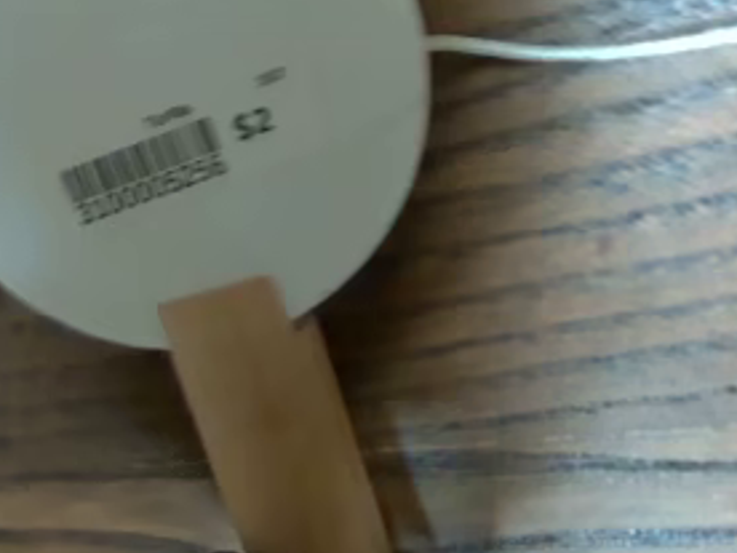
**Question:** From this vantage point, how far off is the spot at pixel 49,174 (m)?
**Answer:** 0.080 m

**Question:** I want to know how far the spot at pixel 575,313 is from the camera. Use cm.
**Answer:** 9.4 cm

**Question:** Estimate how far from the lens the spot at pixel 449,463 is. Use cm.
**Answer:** 10.1 cm

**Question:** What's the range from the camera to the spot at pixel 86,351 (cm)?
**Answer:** 10.0 cm

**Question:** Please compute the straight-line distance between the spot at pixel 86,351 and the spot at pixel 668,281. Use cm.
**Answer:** 6.5 cm

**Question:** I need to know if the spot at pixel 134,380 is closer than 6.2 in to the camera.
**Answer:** Yep

